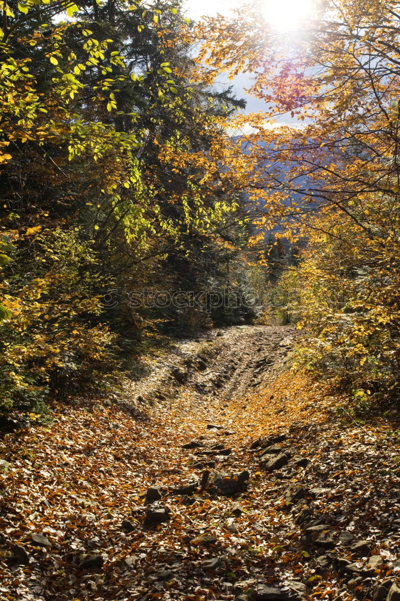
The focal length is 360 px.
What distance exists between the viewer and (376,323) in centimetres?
646

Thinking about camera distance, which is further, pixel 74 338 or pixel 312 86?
pixel 74 338

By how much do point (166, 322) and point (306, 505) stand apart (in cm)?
1379

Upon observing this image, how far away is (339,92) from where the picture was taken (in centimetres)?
512

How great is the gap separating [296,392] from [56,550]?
8.08 m

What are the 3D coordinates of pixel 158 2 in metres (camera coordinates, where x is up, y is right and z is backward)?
(14.22, -1.98, -17.22)

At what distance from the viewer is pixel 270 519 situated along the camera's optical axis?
5.47 metres

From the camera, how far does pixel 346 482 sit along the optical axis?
544 cm

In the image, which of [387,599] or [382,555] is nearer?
[387,599]

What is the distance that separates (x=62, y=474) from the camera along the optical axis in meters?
6.16

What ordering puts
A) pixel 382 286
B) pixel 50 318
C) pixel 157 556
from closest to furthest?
1. pixel 157 556
2. pixel 382 286
3. pixel 50 318

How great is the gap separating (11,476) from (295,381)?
30.2 feet

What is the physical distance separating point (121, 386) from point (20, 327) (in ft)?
19.9

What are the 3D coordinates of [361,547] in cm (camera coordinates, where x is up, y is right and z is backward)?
(-283, 186, -415)

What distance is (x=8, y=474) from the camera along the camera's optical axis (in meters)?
5.32

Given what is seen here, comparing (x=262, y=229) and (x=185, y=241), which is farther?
(x=185, y=241)

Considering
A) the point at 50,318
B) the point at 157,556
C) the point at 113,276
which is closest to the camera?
the point at 157,556

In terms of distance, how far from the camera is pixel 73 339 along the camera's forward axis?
8500 mm

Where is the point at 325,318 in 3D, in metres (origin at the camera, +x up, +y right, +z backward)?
(-0.44, 3.01, -8.70)

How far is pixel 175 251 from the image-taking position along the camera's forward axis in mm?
19141

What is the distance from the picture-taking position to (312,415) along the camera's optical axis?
27.9ft

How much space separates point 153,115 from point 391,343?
51.2 feet

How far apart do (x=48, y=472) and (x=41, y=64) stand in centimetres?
992
